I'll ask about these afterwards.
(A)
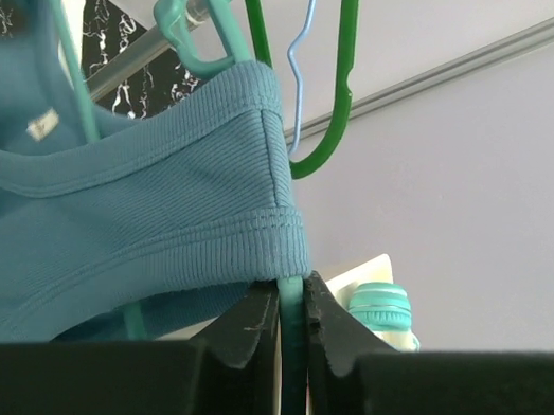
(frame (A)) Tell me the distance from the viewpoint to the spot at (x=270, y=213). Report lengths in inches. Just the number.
5.0

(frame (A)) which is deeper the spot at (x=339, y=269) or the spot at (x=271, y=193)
spot at (x=339, y=269)

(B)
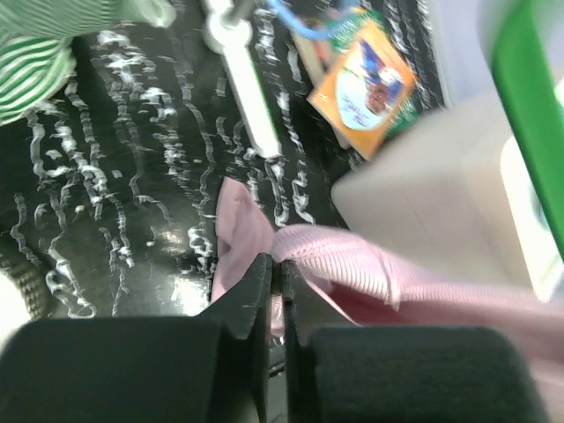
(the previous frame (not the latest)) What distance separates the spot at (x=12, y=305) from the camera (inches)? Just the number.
7.2

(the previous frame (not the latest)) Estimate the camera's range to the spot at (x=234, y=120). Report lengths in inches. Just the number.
5.4

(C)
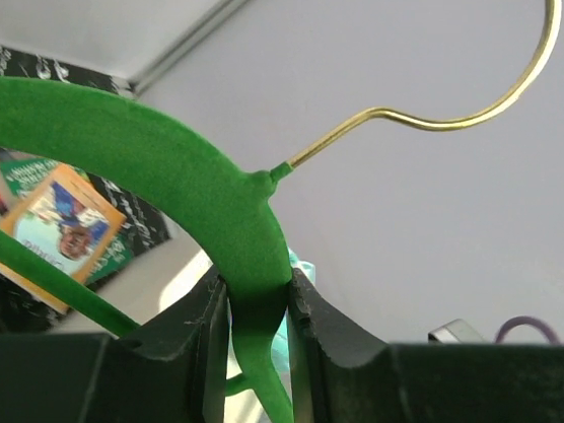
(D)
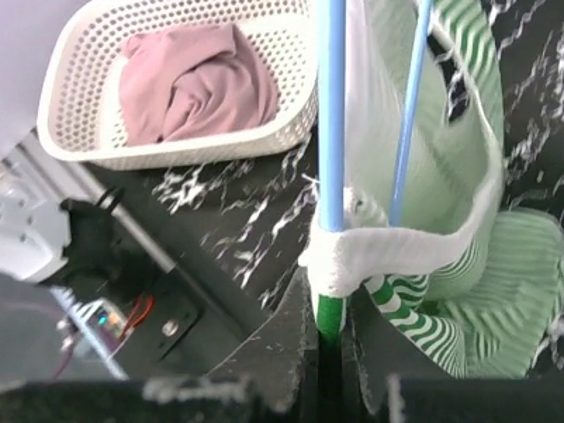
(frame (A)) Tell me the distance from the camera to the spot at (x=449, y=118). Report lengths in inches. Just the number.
32.3

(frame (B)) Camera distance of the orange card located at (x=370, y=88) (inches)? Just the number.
21.3

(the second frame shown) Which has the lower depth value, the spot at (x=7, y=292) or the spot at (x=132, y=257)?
spot at (x=7, y=292)

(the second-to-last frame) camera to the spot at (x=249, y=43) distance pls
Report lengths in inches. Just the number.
31.2

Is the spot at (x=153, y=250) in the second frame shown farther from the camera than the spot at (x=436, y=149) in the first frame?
No.

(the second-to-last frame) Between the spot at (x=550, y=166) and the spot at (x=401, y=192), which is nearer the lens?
spot at (x=550, y=166)

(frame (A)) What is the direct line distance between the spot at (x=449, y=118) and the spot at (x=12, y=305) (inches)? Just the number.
32.3

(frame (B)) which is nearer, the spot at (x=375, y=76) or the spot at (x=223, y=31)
spot at (x=223, y=31)

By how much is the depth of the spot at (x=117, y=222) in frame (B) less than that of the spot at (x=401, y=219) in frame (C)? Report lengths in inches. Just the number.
11.1

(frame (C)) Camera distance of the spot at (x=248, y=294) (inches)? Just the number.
4.9

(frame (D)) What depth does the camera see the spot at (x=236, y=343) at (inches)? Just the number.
23.2

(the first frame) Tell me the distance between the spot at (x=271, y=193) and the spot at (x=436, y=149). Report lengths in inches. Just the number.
30.4

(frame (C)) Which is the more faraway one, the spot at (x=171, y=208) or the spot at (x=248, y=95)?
spot at (x=248, y=95)

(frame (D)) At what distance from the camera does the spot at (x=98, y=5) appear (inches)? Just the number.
29.0

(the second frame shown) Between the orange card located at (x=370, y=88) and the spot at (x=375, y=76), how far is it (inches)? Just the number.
1.0

